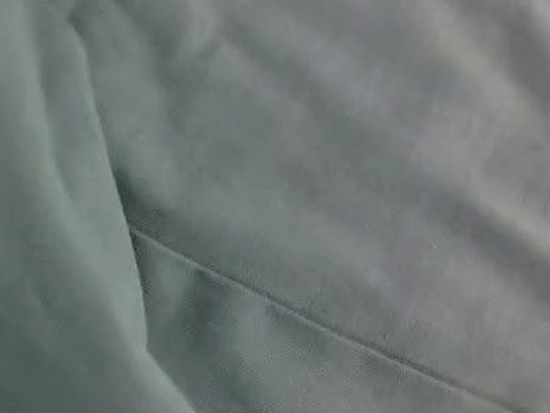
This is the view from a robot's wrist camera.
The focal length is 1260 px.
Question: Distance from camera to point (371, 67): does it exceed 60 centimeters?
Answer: no

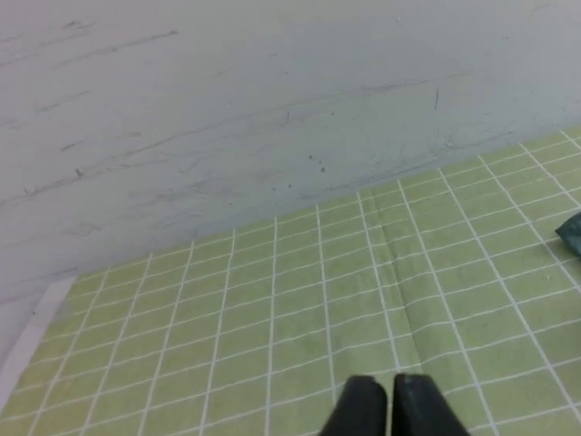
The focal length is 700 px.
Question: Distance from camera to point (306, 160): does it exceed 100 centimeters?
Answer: no

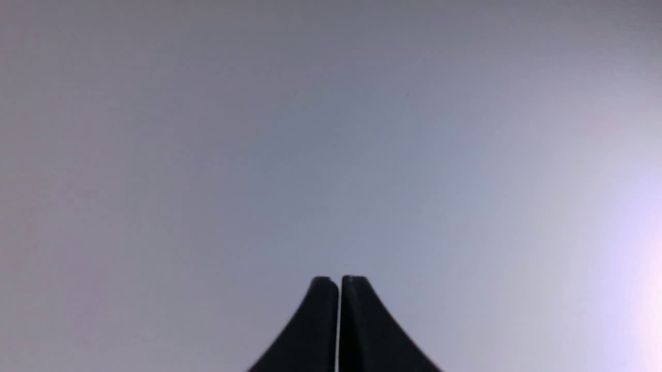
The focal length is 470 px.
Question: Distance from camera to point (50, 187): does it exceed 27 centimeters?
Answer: yes

